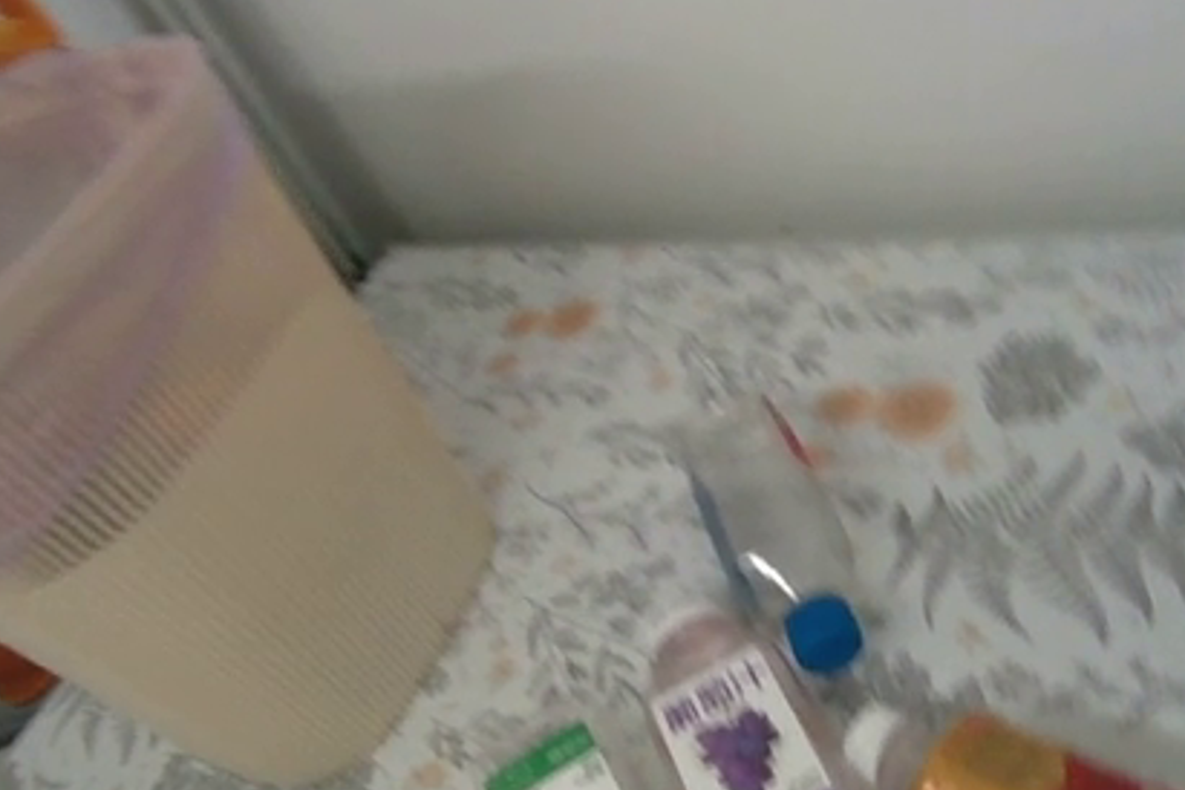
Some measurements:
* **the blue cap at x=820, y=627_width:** 31 millimeters
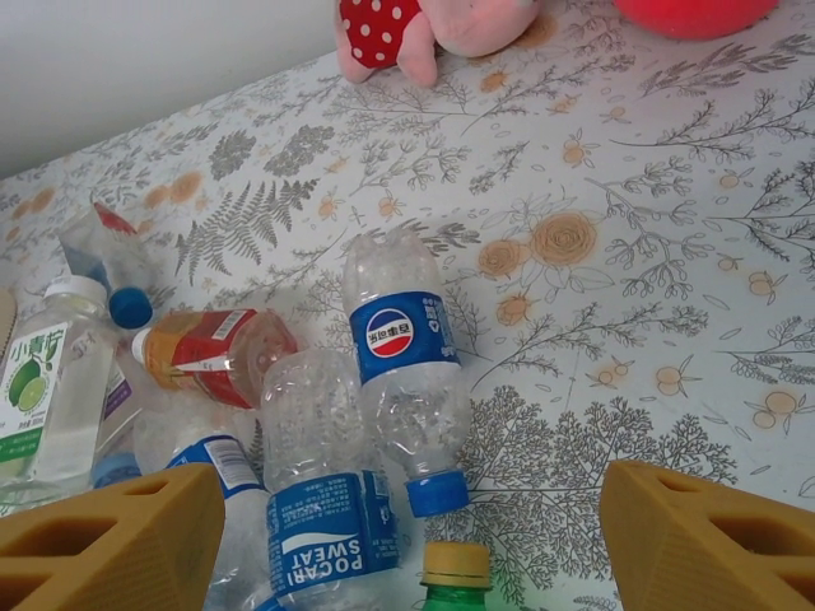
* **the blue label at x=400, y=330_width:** 51 millimeters
